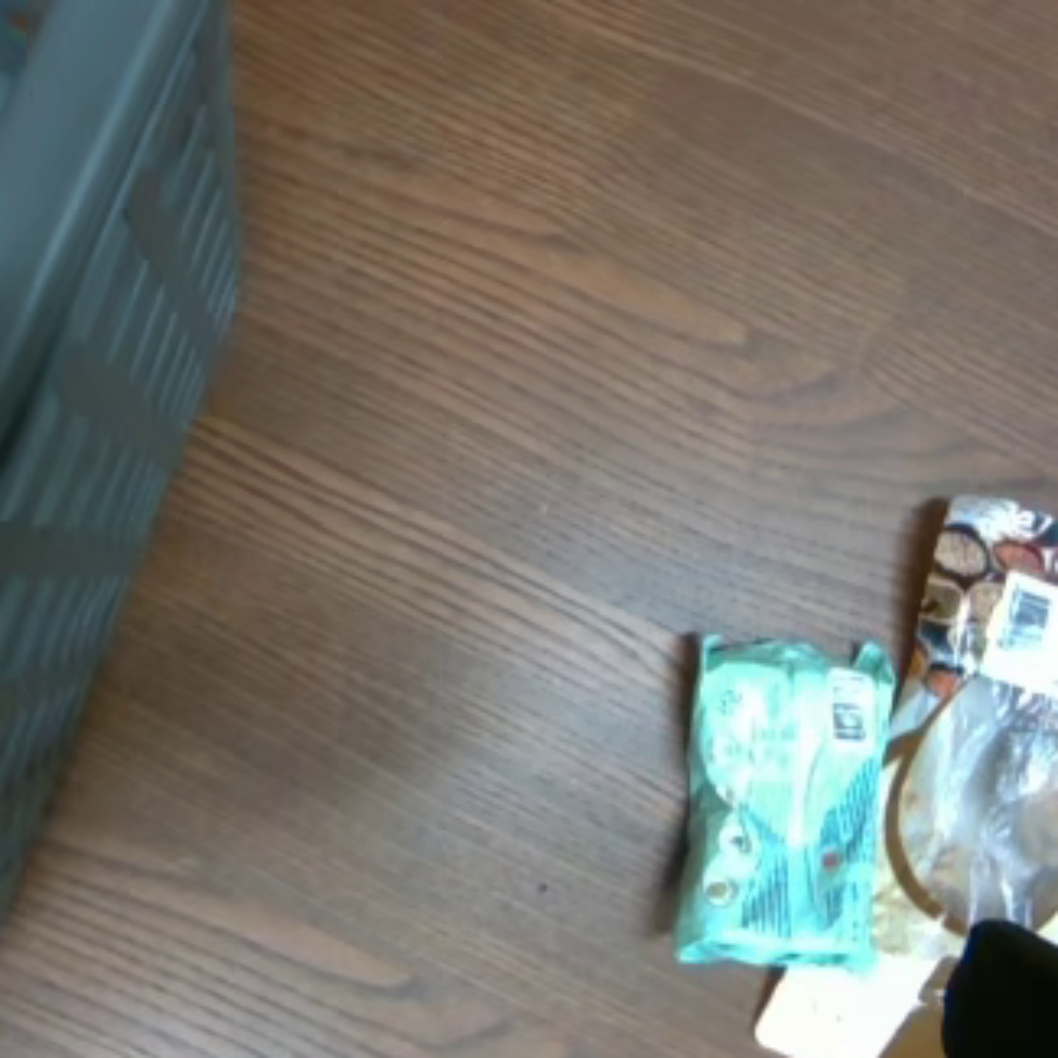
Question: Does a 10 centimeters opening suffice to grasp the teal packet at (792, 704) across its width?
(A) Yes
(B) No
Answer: A

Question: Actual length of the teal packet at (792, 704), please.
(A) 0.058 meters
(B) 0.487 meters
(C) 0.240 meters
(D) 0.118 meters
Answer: D

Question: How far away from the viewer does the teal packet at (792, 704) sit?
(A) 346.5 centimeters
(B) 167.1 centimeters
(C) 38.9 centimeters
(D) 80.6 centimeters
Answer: C

